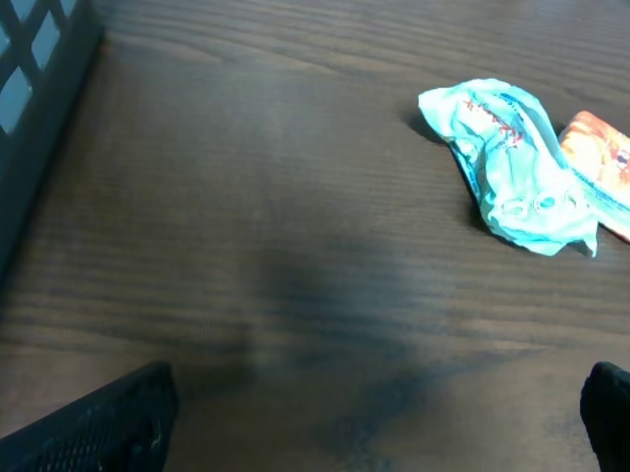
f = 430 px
### Along the gripper's pointing direction, would the teal packet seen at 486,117 lie beyond a 3 in advance?
Yes

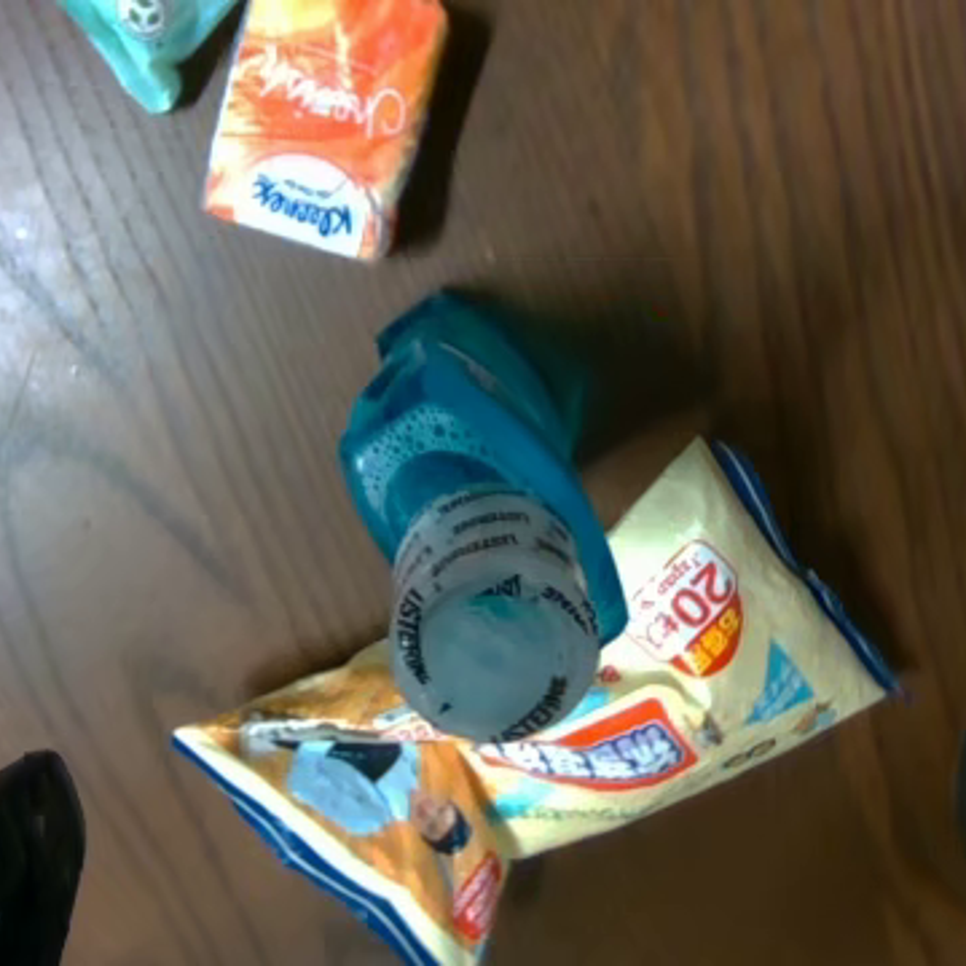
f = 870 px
### Along the gripper's pointing direction, would the cream snack packet seen at 398,809 lie beyond a 3.8 in advance?
Yes

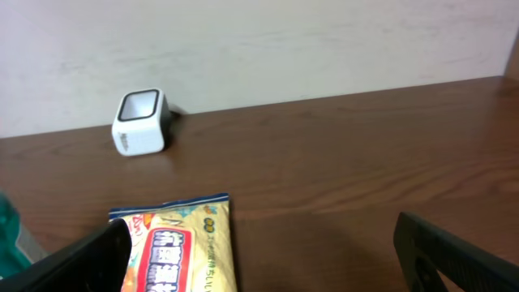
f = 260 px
### Along the gripper's pointing direction, would the packet seen at 181,256 lie beyond a 2.5 in advance?
Yes

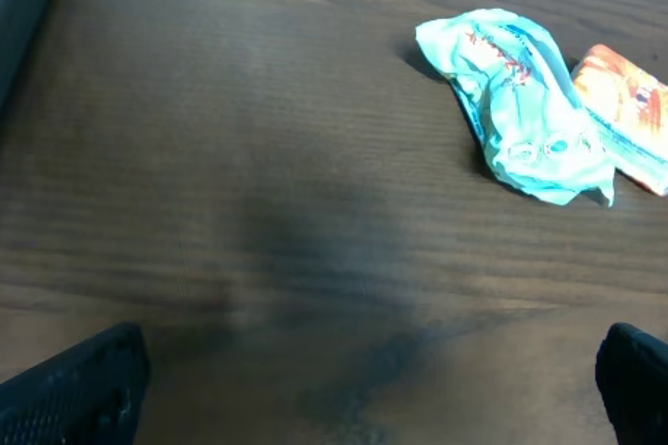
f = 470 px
### Along the gripper's pointing direction, would the teal packet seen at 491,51 lie beyond a 10 in advance?
No

